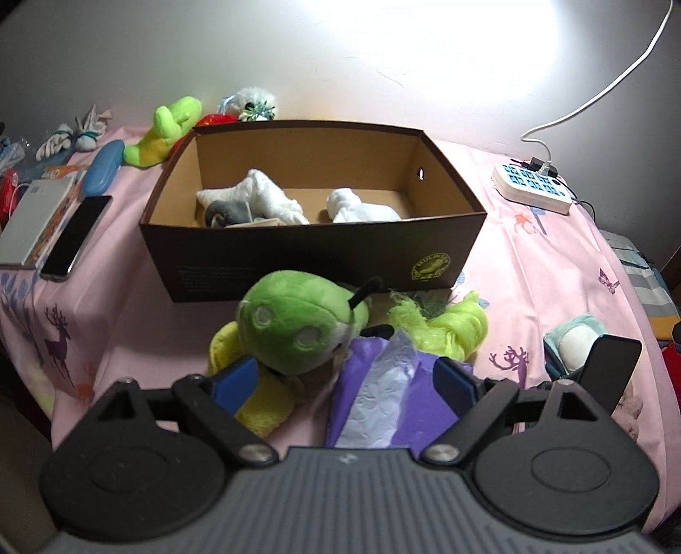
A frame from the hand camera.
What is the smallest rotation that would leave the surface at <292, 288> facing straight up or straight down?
10°
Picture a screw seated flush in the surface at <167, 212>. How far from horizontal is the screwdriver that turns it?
0°
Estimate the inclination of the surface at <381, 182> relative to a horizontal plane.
87°
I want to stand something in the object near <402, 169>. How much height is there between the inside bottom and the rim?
11.0 cm
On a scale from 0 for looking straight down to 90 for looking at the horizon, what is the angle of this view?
41°
